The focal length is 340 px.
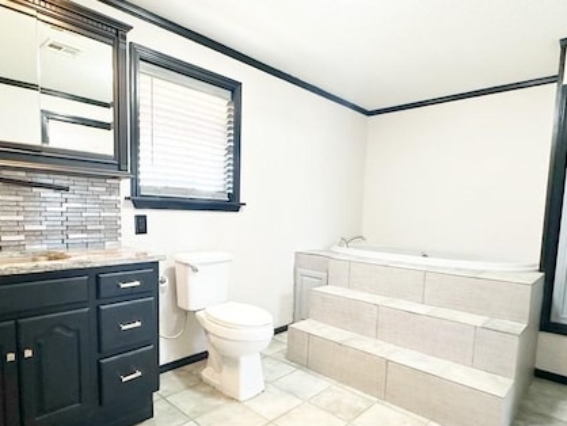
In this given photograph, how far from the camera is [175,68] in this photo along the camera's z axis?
88.6 inches

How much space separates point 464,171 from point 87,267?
3.24 meters

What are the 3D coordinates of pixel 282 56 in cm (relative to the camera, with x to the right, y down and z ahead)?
(-2, -116, 269)

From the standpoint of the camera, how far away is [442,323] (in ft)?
6.70

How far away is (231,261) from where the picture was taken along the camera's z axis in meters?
2.40

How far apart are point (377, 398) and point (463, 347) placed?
58 centimetres

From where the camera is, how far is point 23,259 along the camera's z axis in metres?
1.45

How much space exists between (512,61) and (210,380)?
10.3ft

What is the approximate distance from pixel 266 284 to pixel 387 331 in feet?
3.45

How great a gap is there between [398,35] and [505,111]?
1.44m

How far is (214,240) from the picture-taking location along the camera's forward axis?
246cm

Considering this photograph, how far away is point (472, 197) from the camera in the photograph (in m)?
3.29

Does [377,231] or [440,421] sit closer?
[440,421]

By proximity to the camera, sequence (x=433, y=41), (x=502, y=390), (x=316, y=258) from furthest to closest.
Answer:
1. (x=316, y=258)
2. (x=433, y=41)
3. (x=502, y=390)

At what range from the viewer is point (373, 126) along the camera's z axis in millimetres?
3958

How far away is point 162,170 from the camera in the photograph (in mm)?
2233

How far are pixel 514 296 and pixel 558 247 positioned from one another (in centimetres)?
64

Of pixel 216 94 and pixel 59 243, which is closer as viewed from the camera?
pixel 59 243

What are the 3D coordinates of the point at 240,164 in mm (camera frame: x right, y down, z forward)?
(-336, -349, 2630)

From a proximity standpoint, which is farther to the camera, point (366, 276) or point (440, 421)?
point (366, 276)

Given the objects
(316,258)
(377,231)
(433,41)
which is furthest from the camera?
(377,231)

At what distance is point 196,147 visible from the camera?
241cm

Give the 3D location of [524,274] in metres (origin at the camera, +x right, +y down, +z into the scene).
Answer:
(1.60, 0.43, 2.33)
